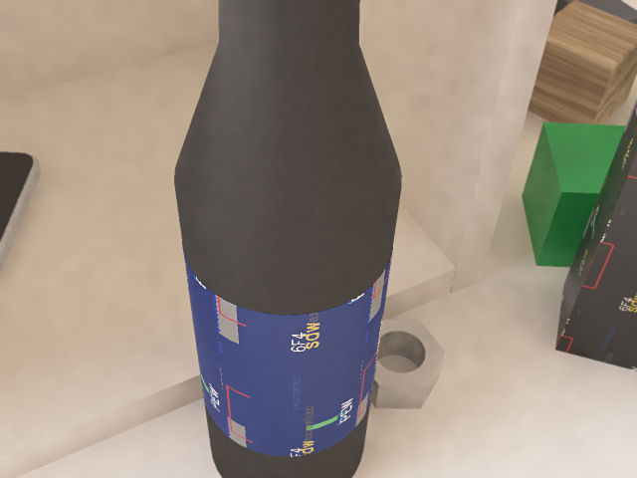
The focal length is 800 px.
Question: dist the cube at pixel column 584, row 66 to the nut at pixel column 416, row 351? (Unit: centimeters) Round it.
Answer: approximately 19 cm

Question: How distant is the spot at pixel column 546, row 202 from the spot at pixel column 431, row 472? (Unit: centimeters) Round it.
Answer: approximately 14 cm

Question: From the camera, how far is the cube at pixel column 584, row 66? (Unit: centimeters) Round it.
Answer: approximately 42 cm

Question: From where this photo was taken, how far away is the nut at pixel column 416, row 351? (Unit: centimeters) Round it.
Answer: approximately 33 cm

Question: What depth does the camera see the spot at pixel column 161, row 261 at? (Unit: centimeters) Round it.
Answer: approximately 35 cm

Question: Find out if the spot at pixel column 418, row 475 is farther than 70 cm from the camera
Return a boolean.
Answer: false

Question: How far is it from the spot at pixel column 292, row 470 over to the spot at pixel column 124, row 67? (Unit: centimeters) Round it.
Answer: approximately 27 cm

